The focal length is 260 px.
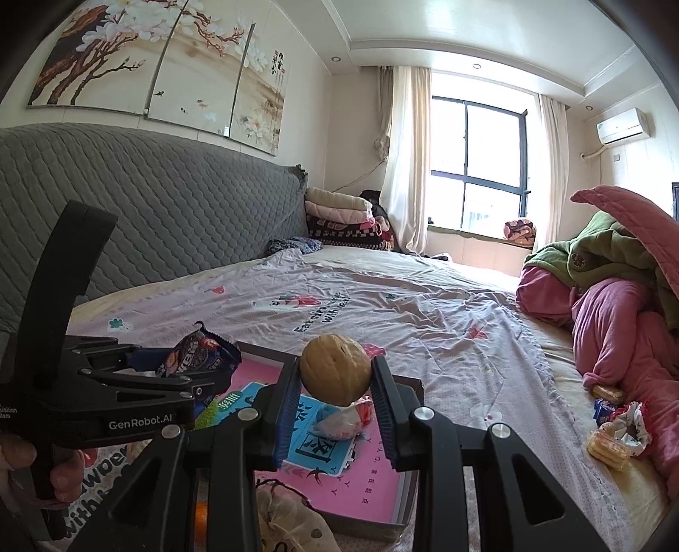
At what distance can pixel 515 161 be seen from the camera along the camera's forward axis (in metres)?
2.590

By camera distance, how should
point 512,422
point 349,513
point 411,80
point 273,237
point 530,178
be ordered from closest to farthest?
point 349,513 < point 512,422 < point 273,237 < point 411,80 < point 530,178

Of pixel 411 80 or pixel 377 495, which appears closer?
pixel 377 495

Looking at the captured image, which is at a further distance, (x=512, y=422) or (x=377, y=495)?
(x=512, y=422)

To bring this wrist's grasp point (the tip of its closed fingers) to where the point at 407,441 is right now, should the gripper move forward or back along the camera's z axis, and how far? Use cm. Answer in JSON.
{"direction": "back", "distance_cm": 6.2}

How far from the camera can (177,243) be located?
2.742ft

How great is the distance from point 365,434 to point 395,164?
269.9 cm

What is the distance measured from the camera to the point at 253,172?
1300 millimetres

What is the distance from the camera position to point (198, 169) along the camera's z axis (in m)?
0.892

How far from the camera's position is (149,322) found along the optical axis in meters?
0.467

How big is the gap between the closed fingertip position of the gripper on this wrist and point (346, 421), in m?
0.144

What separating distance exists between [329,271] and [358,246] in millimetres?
1030

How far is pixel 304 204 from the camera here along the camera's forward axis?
1917mm

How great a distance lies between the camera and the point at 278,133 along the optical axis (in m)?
1.726

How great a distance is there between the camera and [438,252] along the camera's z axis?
106.42 inches

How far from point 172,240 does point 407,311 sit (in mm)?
846

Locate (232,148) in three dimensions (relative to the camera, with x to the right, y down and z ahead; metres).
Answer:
(-0.643, -0.917, 1.324)

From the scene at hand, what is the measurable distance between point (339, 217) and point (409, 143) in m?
1.311

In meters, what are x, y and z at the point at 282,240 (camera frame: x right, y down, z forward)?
(-0.316, -0.327, 1.470)

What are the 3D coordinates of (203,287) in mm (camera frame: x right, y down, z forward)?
(-397, -29, 705)

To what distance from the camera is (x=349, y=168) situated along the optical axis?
104.04 inches

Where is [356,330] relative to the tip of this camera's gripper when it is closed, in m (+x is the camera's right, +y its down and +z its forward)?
(0.039, 0.033, 0.417)

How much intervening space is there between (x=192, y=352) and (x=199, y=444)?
5.18 inches

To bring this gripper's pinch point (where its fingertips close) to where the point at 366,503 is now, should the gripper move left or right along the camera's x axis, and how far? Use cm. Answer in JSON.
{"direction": "right", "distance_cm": 2.5}

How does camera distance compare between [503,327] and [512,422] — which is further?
[503,327]

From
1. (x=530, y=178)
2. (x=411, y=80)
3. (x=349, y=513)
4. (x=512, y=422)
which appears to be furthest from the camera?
(x=530, y=178)

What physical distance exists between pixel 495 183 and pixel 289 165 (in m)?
2.688
